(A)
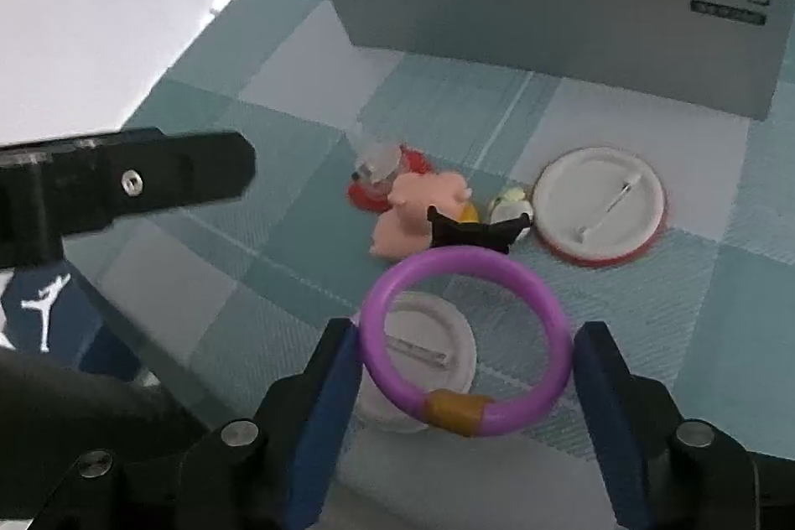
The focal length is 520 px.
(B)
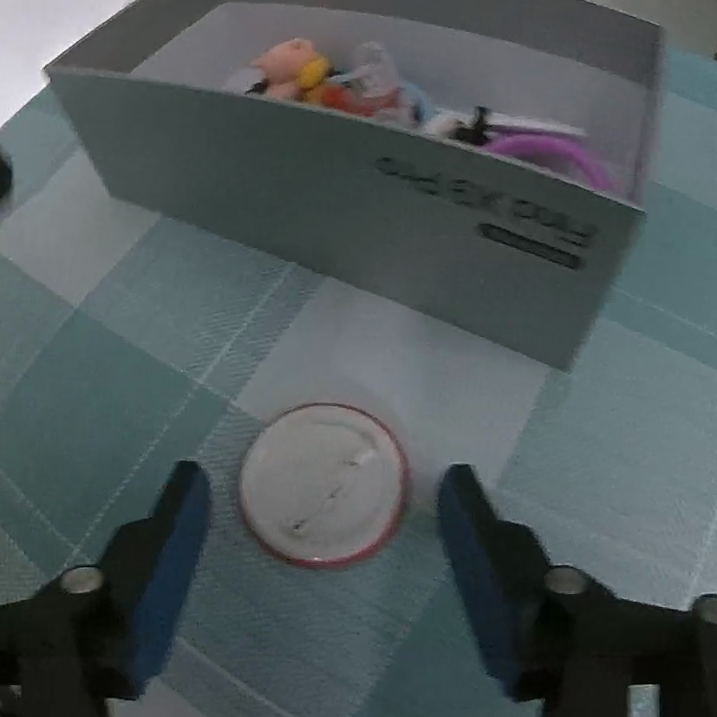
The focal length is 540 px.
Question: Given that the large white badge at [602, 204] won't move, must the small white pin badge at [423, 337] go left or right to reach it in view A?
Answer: Right

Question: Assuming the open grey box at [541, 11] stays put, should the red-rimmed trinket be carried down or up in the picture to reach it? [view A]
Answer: Up

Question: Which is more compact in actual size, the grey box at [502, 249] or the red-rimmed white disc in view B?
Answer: The red-rimmed white disc

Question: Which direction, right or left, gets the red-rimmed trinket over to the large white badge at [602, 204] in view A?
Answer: Right

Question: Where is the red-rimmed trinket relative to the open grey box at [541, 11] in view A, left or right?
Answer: Left

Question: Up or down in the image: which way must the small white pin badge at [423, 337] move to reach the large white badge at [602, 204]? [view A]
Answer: Up

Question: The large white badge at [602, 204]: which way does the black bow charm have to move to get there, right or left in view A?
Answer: Right

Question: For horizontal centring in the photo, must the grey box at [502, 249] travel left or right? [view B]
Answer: Left

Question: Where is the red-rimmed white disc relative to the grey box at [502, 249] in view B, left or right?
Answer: Left

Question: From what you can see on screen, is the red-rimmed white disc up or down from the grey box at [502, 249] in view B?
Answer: Down

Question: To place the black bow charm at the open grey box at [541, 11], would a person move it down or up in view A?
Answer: Up

